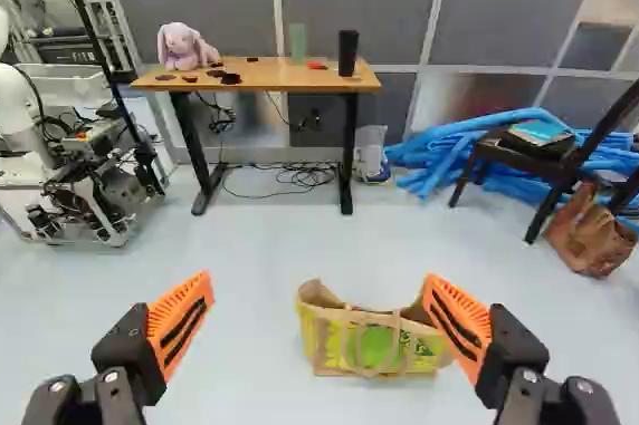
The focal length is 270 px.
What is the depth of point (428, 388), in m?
0.892
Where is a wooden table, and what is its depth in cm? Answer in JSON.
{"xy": [269, 80], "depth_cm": 111.6}
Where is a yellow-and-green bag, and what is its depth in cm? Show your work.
Position in the image: (368, 343)
Edges: (298, 320), (436, 372)
Apparent span = √((436 − 298)² + (372 − 320)²) = 147 px
Physical span ≈ 47.1 cm
Distance from the camera = focal length × physical span ÷ apparent span = 270 × 47.1 ÷ 147 = 86.5 cm
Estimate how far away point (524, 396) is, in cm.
9.6
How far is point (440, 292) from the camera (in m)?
0.158
